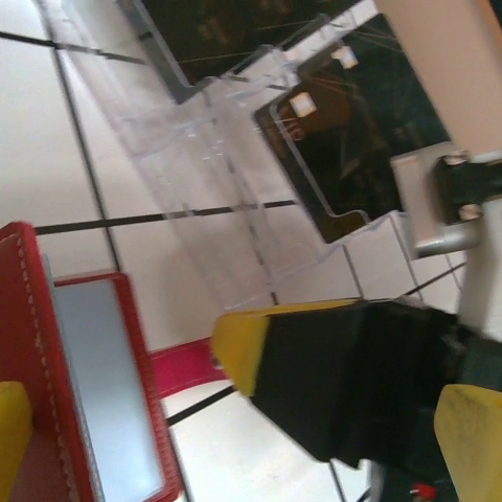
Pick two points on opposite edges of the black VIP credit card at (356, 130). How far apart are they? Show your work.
True size: about 8.5 cm
Opposite edges: (286, 172), (424, 92)
Apparent size = sqrt((424 - 286)^2 + (172 - 92)^2) = 160 px
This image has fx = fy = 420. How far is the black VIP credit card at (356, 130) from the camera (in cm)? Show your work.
Distance = focal length * true size / apparent size = 420 * 8.5 / 160 = 22.3 cm
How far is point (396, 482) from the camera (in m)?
0.125
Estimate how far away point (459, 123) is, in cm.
56.8
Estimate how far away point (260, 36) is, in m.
0.215
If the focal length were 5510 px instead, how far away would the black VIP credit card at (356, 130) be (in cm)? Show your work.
Distance = focal length * true size / apparent size = 5510 * 8.5 / 160 = 292.7 cm
